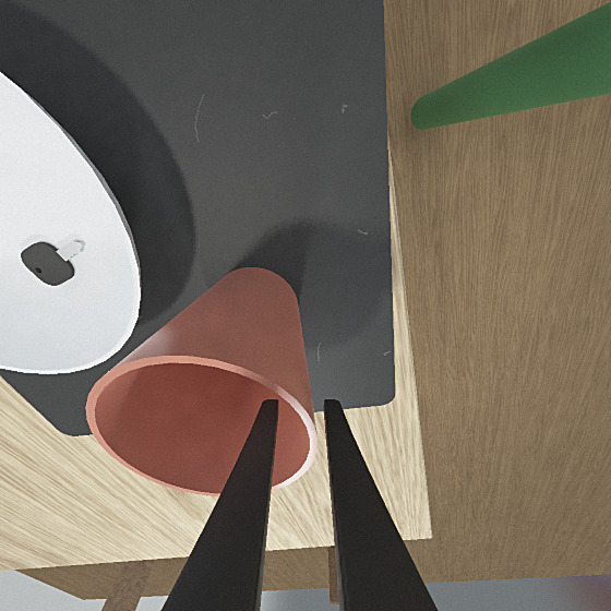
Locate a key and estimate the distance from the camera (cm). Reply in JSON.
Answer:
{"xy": [51, 261], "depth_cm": 17.1}

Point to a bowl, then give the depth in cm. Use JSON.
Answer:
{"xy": [59, 218], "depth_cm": 16.0}

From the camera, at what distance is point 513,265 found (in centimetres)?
107.5

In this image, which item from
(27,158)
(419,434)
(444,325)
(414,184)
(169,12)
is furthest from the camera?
(444,325)

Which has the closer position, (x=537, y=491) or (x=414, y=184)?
(x=414, y=184)

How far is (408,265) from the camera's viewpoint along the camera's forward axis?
3.572 feet

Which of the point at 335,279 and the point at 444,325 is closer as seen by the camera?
the point at 335,279

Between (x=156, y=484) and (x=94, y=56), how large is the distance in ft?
1.352

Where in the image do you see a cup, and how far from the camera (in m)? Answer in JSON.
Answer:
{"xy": [206, 404], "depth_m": 0.154}

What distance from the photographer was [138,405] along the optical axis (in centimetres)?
12.1

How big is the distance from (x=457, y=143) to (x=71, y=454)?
1.188m

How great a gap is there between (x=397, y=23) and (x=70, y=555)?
4.679 ft

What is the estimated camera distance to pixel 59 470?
0.322m

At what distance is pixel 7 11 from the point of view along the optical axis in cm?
11.8

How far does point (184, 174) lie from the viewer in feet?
0.489

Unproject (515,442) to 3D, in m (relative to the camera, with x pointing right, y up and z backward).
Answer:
(1.324, -0.863, -1.661)

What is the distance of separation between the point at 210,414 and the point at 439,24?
3.627 feet

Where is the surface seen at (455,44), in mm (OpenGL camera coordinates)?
(426, 743, -749)

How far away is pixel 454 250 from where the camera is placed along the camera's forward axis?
3.447 feet

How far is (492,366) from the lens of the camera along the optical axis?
4.426ft
